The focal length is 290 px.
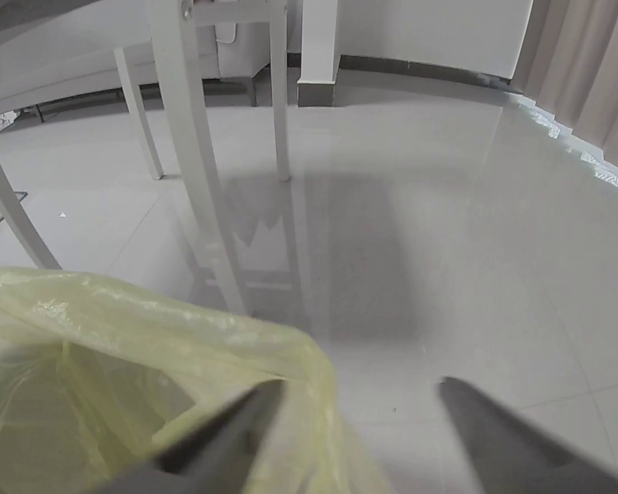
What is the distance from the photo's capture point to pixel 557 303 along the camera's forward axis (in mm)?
391

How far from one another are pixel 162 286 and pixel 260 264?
17.0cm

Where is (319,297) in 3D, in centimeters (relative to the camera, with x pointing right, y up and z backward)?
(1.5, -7.6, -44.2)

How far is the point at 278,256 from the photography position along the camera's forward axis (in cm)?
50.4

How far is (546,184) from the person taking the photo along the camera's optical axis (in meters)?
0.672

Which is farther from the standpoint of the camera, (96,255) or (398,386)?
(96,255)

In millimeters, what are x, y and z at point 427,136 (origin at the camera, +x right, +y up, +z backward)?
(384, 370, -868)

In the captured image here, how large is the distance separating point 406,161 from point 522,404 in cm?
63.9

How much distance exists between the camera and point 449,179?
67.5cm

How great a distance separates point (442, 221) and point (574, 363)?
36.6cm

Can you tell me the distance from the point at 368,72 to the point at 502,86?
2.897 feet

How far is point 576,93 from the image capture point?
0.859 meters

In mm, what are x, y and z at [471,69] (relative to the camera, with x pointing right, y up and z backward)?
(959, 1091, -1403)

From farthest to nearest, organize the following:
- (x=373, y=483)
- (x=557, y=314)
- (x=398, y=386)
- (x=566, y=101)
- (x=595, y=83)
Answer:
(x=566, y=101) → (x=595, y=83) → (x=557, y=314) → (x=398, y=386) → (x=373, y=483)

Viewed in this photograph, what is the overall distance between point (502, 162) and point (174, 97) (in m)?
0.907

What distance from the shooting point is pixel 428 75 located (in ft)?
4.872

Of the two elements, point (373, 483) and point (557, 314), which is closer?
point (373, 483)

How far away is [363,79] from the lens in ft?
4.535

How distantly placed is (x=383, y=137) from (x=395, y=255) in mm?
504

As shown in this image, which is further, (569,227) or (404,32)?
(404,32)

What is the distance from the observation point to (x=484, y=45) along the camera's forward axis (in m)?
1.285

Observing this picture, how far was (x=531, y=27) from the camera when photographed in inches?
43.37

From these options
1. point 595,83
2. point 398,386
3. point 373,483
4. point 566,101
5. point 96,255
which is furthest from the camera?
point 566,101
